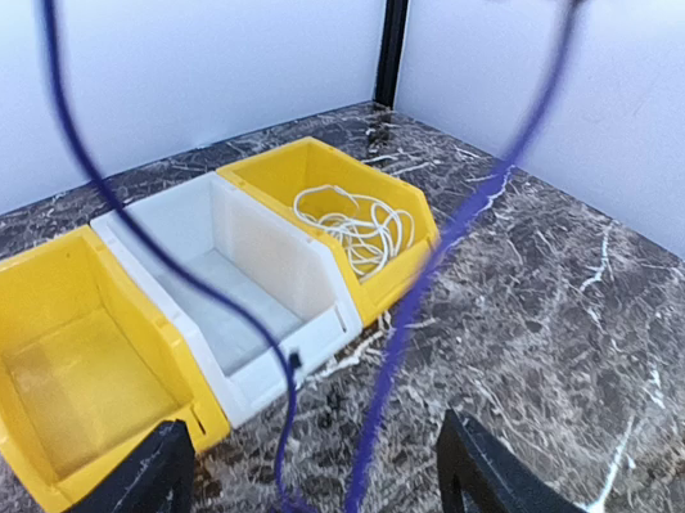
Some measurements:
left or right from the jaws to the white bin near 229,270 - Left.
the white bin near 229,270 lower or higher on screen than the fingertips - Higher.
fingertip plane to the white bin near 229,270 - 10.6 inches.
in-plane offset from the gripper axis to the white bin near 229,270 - 2.9 inches left, 4.8 inches down.
